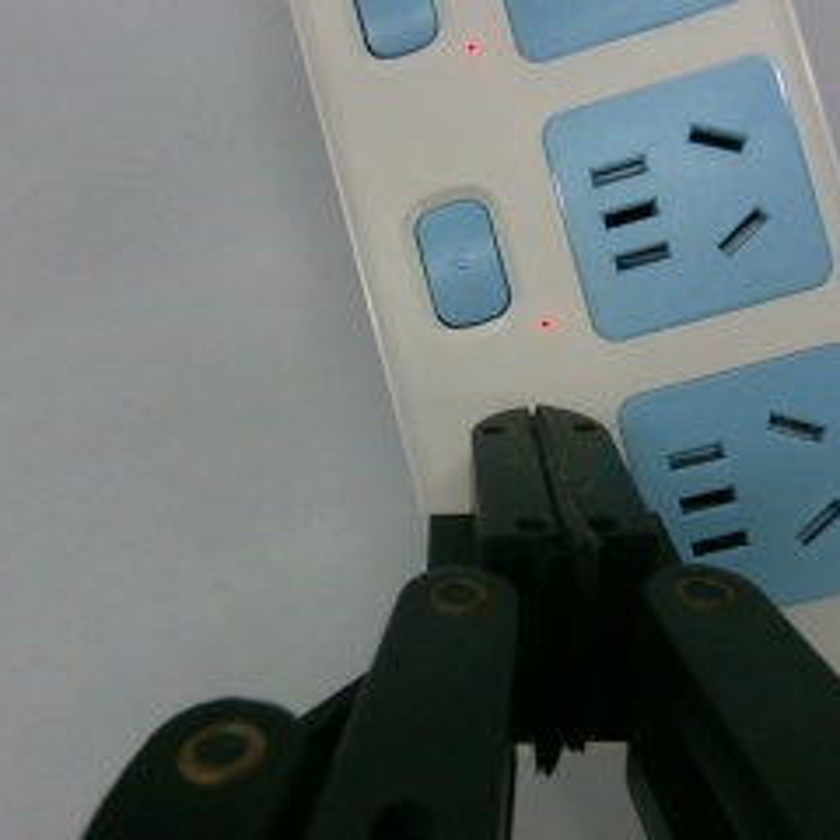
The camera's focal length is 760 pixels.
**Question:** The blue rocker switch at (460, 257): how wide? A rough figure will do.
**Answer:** 1 cm

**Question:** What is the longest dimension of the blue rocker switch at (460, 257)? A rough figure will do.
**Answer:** 2 cm

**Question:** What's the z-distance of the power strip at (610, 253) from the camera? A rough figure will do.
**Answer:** 11 cm

